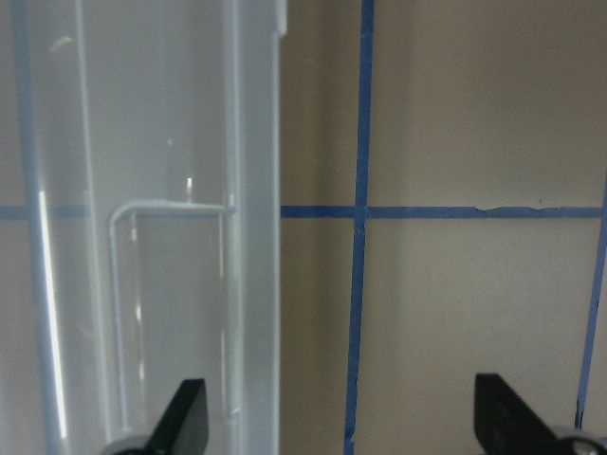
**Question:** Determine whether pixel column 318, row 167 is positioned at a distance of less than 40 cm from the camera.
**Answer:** Yes.

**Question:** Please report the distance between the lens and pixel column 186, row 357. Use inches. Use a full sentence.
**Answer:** The distance from the camera to pixel column 186, row 357 is 13.7 in.

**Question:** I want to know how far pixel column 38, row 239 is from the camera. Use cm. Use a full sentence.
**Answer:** Looking through the camera, pixel column 38, row 239 is about 31.2 cm away.

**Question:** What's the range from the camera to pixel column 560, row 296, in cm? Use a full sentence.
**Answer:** Pixel column 560, row 296 has a depth from the camera of 40.6 cm.

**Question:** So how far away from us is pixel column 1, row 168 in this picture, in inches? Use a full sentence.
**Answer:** From the lens, pixel column 1, row 168 is about 11.8 in away.

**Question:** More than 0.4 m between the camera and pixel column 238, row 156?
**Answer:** No.

